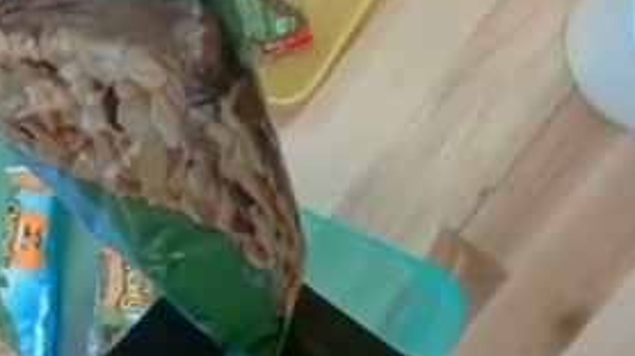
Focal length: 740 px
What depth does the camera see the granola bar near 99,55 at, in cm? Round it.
7 cm
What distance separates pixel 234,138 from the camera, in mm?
79 mm
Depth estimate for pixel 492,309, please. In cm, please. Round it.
40 cm
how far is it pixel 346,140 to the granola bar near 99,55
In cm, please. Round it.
32 cm
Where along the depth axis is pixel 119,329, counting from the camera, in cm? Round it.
36 cm
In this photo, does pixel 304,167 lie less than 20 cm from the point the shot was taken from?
No
